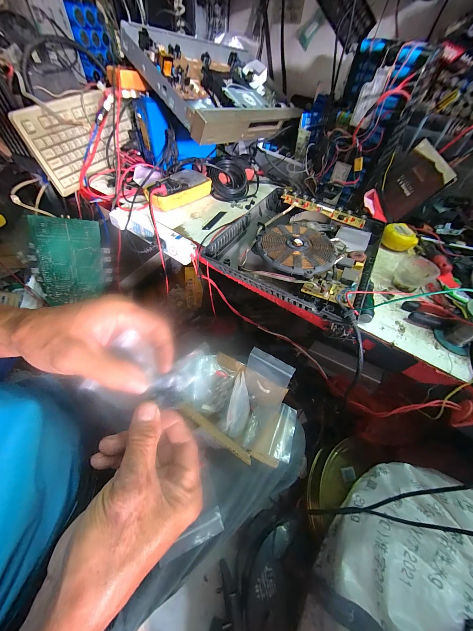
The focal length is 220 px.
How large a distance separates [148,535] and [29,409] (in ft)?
0.679

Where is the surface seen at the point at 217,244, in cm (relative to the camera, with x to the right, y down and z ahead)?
(-3.6, -13.4, 41.7)

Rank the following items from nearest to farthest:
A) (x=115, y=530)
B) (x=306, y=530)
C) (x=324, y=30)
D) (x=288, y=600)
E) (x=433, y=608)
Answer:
(x=115, y=530)
(x=433, y=608)
(x=288, y=600)
(x=306, y=530)
(x=324, y=30)

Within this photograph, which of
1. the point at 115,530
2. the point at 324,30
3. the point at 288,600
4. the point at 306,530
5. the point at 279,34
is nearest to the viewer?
the point at 115,530

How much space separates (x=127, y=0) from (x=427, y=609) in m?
1.471

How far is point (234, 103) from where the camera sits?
20.09 inches

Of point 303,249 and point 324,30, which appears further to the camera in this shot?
point 324,30

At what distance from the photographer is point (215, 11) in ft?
2.012

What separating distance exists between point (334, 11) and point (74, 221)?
2.778 feet

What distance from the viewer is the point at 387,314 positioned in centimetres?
38.9

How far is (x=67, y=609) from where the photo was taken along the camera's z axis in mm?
127

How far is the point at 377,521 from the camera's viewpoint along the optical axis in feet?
1.101

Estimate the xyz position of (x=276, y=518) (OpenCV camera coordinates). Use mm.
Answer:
(97, 495, 540)

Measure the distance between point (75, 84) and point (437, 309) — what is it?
1.027m

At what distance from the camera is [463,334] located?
339mm

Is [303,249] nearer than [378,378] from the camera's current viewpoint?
Yes

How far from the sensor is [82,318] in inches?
7.72

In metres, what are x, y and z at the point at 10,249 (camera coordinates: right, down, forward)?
(-0.614, -0.181, 0.601)

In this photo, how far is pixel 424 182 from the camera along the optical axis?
501 mm

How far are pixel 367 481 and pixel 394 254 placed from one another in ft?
1.515

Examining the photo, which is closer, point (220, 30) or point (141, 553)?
point (141, 553)

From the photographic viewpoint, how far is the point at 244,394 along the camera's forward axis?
365 millimetres

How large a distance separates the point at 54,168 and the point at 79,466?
617mm
